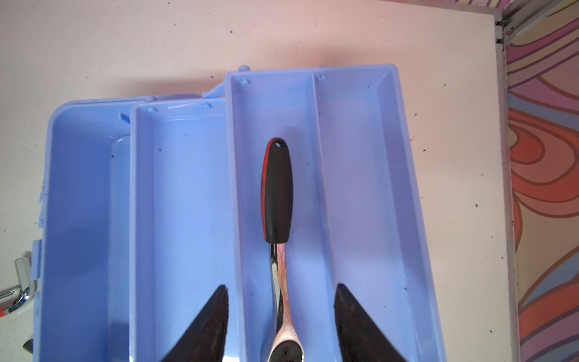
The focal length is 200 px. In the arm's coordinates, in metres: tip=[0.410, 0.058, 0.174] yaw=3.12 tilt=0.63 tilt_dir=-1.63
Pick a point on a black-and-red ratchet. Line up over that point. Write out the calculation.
Black-and-red ratchet: pixel (277, 191)
Spot straight below the gripper: (274, 272)
Gap right in the image ≈ 0.002 m
Gap up in the image ≈ 0.050 m
Image right, in the arm's axes = (cos(yaw), sin(yaw)) = (cos(3.12), sin(3.12)) = (-1.000, 0.022)
Image up, in the arm's axes = (-sin(yaw), cos(yaw)) = (-0.022, -1.000)
Move = gap right * image right + gap up * image up = 0.002 * (-1.000, 0.022) + 0.050 * (-0.022, -1.000) = (-0.003, -0.050) m
Target = tip + move = (0.410, 0.058) + (-0.003, -0.050) = (0.407, 0.008) m
Length of the move = sqrt((-0.003)^2 + (-0.050)^2) = 0.050 m
Already lined up (within 0.02 m)? 0.050 >= 0.02, so no
